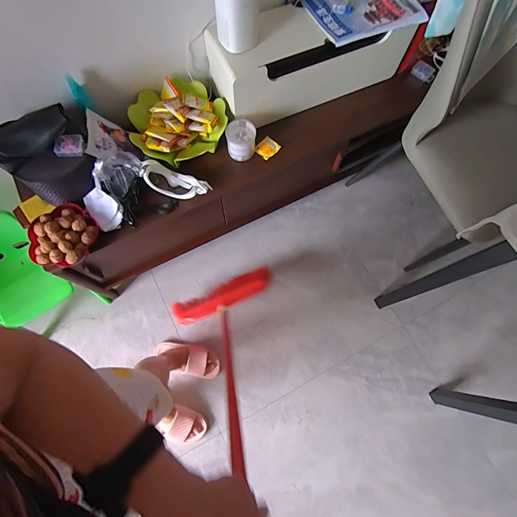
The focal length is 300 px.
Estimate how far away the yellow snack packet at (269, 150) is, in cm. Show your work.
Edge pixels: (274, 140), (260, 156)
True span ≈ 6.7 cm
Span in the image = √((274 - 260)² + (156 - 140)²) = 21 px
Distance = focal length · true span / span in the image = 300 · 6.7 / 21 = 95.7 cm
